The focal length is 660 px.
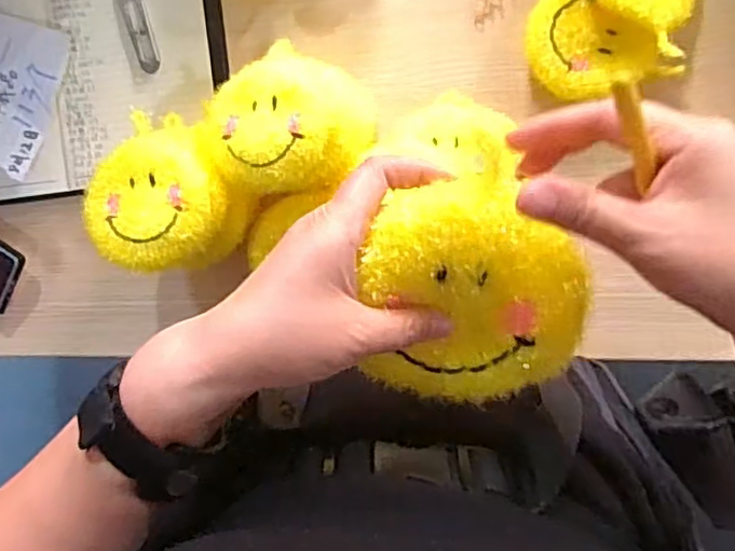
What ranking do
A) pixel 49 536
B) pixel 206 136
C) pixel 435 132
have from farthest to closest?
1. pixel 435 132
2. pixel 206 136
3. pixel 49 536

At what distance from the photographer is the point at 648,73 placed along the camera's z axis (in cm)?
63.9

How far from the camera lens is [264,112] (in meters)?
0.550

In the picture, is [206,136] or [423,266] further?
[206,136]

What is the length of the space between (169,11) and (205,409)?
513 millimetres

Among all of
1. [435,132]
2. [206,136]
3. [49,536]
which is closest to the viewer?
[49,536]

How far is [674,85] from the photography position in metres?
0.661

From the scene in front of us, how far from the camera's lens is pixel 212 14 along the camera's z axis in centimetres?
65.8

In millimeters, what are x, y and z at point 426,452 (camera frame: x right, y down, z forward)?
(27, 89, 360)

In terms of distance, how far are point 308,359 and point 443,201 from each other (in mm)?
93

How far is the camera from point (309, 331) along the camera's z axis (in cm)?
29.1

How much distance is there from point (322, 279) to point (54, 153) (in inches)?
19.69

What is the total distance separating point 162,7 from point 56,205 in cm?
24.7

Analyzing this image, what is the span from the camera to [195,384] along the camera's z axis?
292 mm

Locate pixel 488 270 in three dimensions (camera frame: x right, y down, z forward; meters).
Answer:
(0.052, -0.004, 0.311)

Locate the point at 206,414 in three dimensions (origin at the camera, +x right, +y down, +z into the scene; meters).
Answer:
(-0.074, 0.062, 0.299)

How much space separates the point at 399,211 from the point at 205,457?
0.497 ft

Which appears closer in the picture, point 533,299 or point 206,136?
point 533,299

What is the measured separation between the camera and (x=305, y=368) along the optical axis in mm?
294

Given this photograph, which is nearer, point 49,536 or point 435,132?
point 49,536

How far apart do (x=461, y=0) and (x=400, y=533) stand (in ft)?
1.724

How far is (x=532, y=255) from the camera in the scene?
0.309 metres

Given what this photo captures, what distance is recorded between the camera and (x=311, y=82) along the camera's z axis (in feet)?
1.793
